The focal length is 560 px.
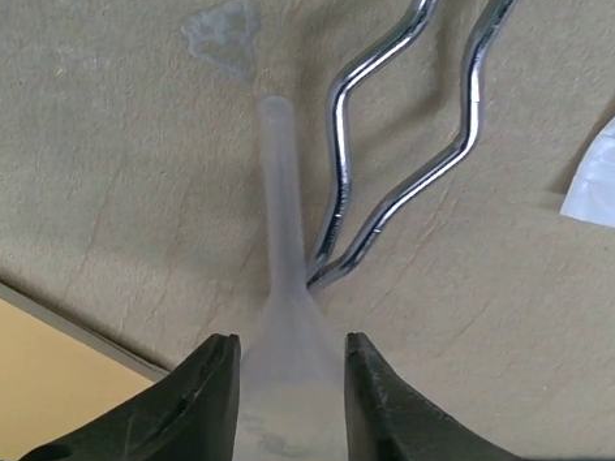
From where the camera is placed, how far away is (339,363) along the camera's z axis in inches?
7.53

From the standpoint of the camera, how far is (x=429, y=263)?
0.163 meters

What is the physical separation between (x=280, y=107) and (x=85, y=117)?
0.045 meters

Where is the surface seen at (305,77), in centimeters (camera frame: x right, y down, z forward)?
(0.0, -3.4, 12.6)

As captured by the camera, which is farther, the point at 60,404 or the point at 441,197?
the point at 60,404

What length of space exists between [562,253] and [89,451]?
14.0 centimetres

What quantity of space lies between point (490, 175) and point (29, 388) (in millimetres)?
155

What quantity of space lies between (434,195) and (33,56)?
0.328 feet

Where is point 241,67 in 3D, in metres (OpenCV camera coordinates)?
(-0.014, -0.036, 0.125)

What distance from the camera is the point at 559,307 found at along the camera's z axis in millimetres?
177

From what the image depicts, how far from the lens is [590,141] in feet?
0.456

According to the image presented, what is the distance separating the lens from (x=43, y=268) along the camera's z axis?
0.159m

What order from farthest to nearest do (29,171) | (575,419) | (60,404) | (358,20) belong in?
(575,419) → (60,404) → (29,171) → (358,20)

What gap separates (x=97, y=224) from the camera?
0.493ft

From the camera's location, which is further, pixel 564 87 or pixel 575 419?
pixel 575 419

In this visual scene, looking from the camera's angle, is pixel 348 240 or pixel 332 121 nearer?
pixel 332 121

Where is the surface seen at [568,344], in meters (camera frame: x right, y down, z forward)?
(0.090, 0.039, 0.189)

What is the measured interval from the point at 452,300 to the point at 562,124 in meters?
0.063

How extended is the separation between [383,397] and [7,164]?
0.349ft

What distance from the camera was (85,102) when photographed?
0.129 metres

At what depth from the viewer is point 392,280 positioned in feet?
0.548

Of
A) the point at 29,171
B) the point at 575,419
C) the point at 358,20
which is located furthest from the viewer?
the point at 575,419

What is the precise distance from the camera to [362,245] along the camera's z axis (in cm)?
15.4
